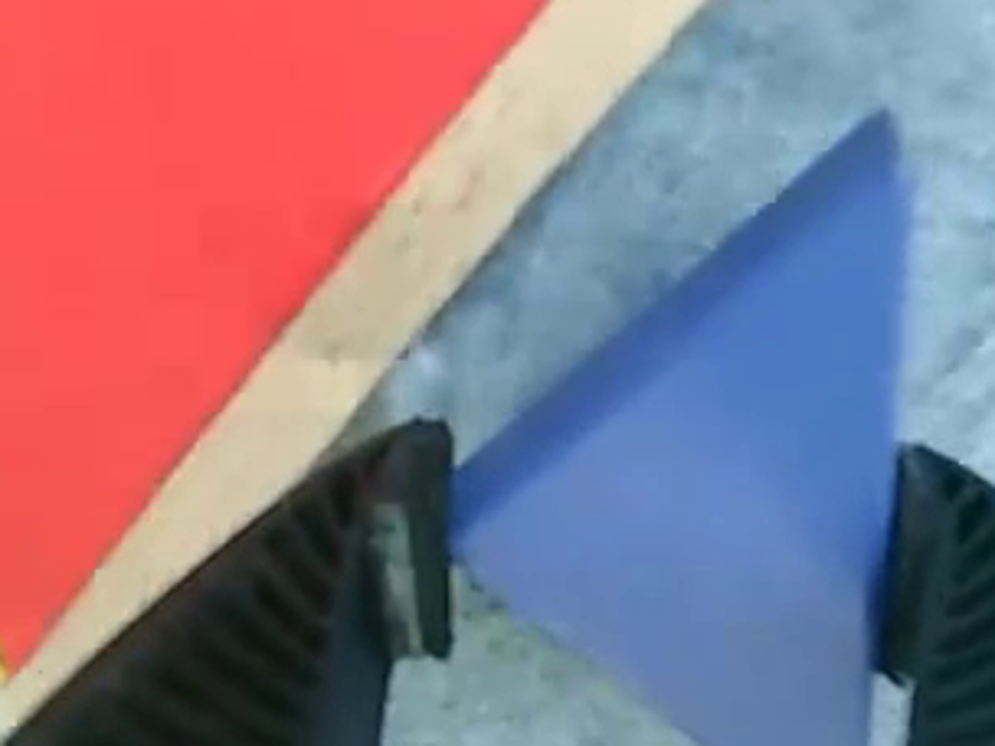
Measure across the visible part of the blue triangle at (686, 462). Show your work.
Real size ≈ 3.2 cm
Edges: (492, 444), (893, 483)
Size in pixels = √((893 - 492)² + (483 - 444)²) = 403 px
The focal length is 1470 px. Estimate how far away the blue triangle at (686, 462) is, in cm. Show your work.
Depth = focal length · real size / size in pixels = 1470 · 3.2 / 403 = 11.7 cm
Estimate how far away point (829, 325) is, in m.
0.110
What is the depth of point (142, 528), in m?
0.138
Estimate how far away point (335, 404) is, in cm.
13.3
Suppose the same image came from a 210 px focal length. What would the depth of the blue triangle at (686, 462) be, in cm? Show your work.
Depth = focal length · real size / size in pixels = 210 · 3.2 / 403 = 1.7 cm
